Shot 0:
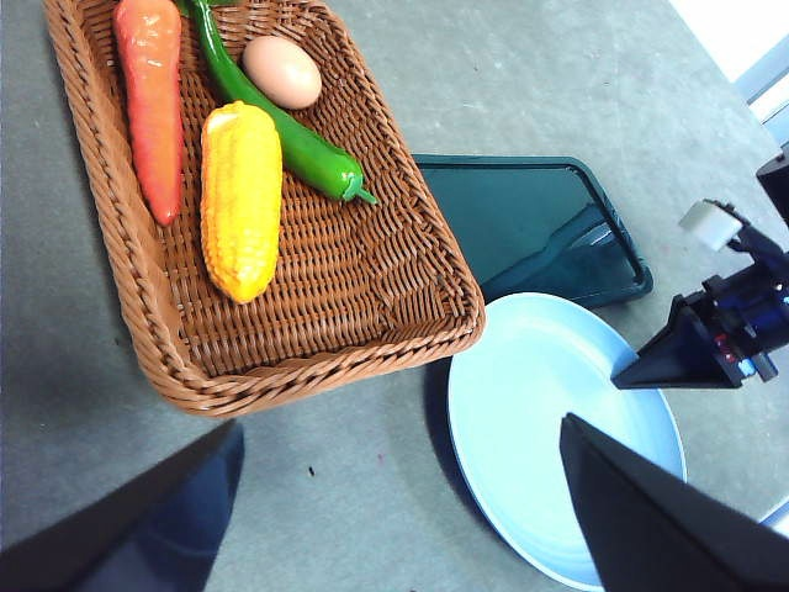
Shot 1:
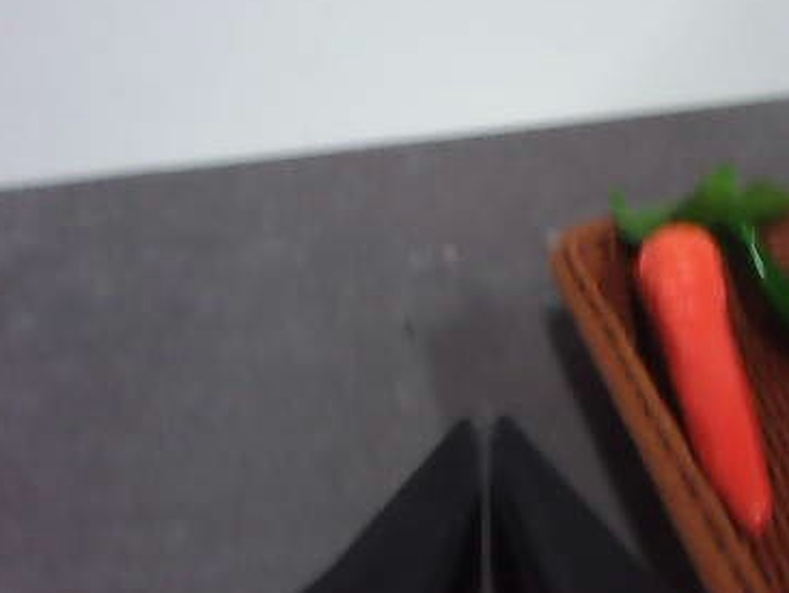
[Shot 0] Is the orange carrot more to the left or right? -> left
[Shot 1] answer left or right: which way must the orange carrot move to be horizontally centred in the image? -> left
